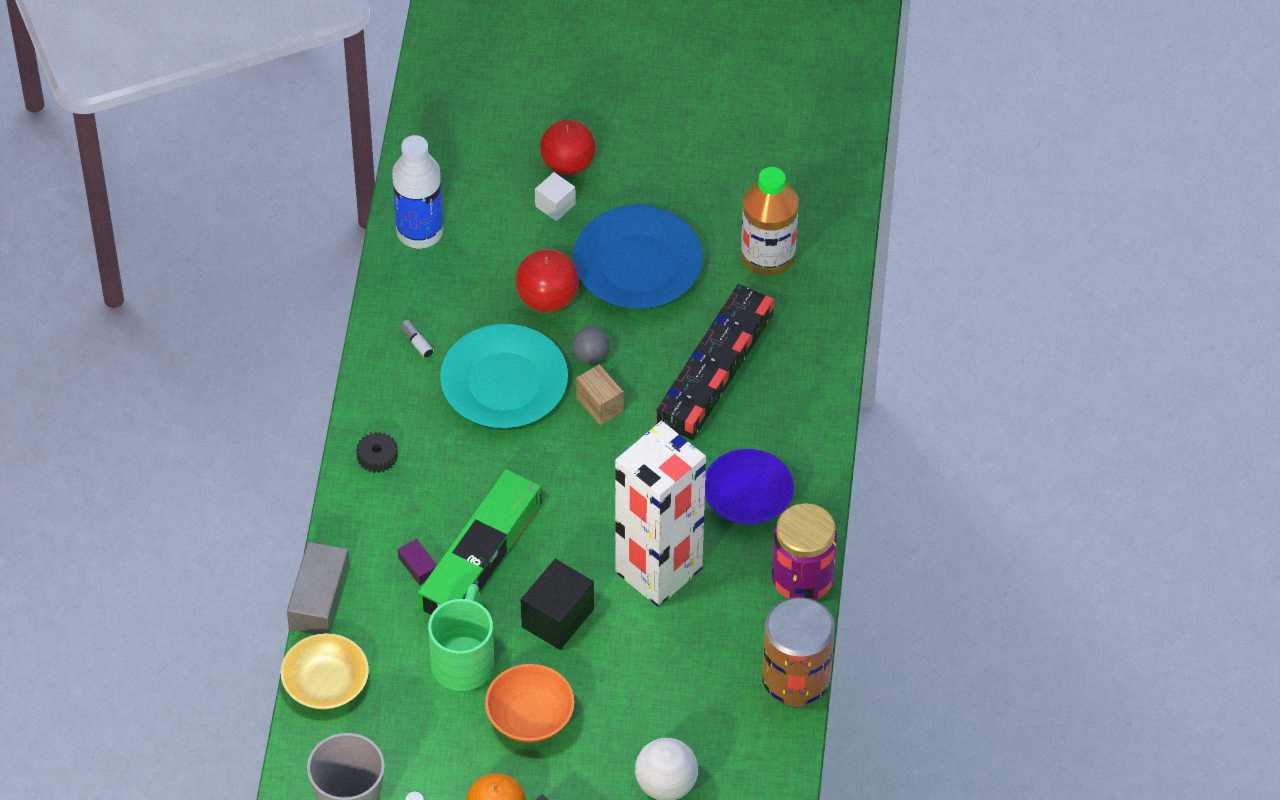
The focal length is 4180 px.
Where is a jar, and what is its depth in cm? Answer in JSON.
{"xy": [804, 552], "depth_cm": 449.3}
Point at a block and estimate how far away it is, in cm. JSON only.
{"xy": [318, 588], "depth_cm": 453.5}
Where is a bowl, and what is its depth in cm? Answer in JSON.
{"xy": [529, 702], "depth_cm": 449.5}
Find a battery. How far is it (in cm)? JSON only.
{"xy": [416, 338], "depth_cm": 476.0}
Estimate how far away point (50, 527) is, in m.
5.68
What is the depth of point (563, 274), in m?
4.75
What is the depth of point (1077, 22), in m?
6.20
